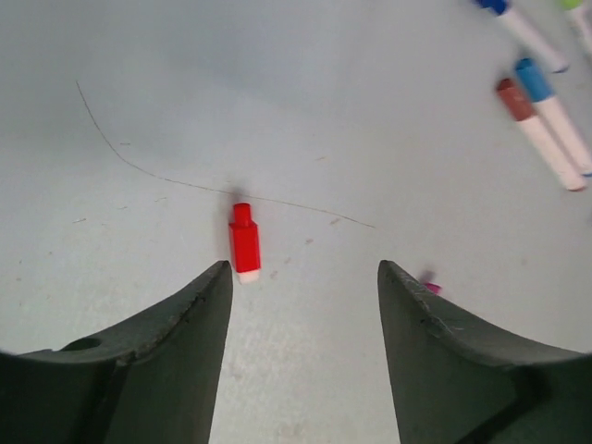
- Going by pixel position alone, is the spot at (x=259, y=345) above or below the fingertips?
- In the photo, the spot at (x=259, y=345) is below the fingertips.
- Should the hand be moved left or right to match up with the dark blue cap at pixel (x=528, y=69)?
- For the dark blue cap at pixel (x=528, y=69), it's right.
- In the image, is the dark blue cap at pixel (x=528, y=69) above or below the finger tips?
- In the image, the dark blue cap at pixel (x=528, y=69) is above the finger tips.
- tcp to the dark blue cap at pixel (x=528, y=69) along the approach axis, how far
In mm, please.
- The dark blue cap at pixel (x=528, y=69) is 152 millimetres ahead.
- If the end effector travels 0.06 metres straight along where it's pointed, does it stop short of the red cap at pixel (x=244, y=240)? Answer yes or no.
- no
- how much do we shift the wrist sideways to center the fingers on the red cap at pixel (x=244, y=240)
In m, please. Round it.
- Should be 0.03 metres left.
